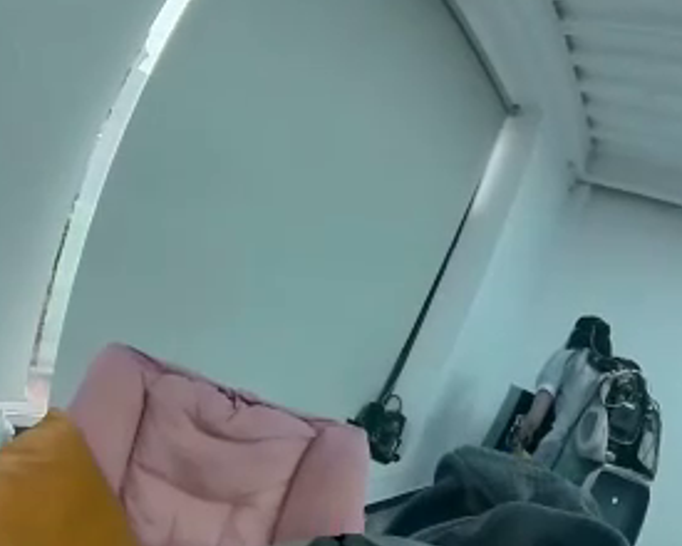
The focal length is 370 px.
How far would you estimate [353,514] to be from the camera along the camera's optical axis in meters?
0.648

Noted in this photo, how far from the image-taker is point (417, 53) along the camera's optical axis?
148.5 centimetres

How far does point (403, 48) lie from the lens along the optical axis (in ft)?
4.678

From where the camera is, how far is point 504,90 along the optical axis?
6.423 feet

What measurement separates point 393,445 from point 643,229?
2.228m

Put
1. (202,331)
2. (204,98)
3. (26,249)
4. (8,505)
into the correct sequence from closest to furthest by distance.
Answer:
(8,505) < (26,249) < (204,98) < (202,331)

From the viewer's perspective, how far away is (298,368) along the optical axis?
1.494 m

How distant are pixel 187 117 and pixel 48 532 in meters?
0.975

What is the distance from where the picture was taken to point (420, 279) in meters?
1.926

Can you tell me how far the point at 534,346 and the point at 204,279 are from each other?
2.265m

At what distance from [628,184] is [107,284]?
3.018 meters

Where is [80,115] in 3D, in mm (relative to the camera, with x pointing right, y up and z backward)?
(-604, 402, -788)

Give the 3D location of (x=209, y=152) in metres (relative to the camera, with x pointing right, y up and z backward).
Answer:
(-0.360, 0.345, -1.029)

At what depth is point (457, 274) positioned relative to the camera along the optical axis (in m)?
2.019

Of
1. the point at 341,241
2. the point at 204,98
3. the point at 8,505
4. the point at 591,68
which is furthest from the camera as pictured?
the point at 591,68

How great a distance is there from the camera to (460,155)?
187.2 cm

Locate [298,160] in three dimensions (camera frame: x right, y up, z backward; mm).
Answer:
(-135, 372, -1243)

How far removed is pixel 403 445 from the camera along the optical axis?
1.905 m

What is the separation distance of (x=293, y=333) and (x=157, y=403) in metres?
0.754

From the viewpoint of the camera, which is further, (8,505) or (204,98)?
(204,98)

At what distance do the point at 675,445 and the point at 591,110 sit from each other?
84.72 inches

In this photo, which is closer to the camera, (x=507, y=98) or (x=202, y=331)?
(x=202, y=331)
